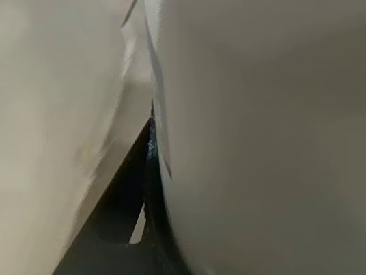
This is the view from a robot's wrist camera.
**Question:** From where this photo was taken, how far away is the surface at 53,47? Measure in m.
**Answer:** 0.406 metres

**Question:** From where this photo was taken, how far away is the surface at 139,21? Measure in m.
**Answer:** 0.438 metres

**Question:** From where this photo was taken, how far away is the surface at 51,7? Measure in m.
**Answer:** 0.424 metres

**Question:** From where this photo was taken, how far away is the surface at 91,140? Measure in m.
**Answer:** 0.377 metres

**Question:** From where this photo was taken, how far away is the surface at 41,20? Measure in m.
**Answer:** 0.414 metres

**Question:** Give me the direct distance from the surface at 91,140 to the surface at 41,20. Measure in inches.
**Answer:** 5.0 inches

